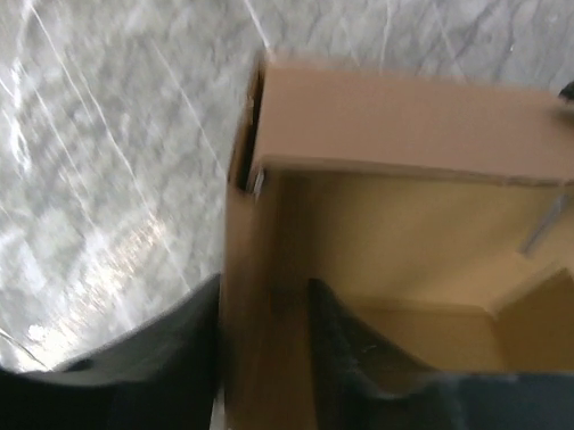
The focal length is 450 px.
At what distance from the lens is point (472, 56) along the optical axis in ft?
0.657

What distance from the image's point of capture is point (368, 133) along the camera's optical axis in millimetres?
95

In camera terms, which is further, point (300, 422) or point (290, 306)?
point (290, 306)

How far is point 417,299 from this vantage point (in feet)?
0.640

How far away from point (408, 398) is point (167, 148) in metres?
0.164

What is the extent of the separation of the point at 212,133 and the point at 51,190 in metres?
0.070

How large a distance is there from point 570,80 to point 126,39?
19.7 centimetres

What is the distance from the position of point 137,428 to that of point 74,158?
0.146 metres

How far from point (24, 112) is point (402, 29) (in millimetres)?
162

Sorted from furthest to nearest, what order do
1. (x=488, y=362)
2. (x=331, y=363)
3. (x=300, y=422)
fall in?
(x=488, y=362) > (x=300, y=422) > (x=331, y=363)

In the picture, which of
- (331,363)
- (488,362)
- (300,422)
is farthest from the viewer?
(488,362)

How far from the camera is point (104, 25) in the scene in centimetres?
18.3

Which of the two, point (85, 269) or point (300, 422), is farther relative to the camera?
point (85, 269)

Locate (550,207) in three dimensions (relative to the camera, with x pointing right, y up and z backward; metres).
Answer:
(0.096, 0.003, -0.162)

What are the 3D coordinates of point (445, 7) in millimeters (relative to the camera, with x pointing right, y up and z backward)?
(70, 91, -198)

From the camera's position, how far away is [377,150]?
0.091 metres

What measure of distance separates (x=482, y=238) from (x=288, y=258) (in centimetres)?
7.6

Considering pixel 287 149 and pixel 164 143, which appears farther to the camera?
pixel 164 143

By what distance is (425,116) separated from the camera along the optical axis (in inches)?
4.05

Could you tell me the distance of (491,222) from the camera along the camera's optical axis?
0.168m

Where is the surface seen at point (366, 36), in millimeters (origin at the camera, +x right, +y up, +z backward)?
(34, 77, -195)

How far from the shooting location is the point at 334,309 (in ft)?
0.359

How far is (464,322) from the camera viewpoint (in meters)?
0.194
